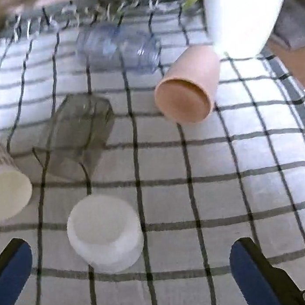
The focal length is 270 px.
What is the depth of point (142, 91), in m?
0.387
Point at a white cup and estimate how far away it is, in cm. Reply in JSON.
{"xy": [105, 237], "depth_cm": 21.4}
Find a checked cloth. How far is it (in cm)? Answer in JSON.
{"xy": [236, 199], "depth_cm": 28.5}
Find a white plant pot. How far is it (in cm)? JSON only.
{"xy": [242, 6], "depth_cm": 32.8}
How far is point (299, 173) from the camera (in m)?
0.291
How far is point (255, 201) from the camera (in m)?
0.280
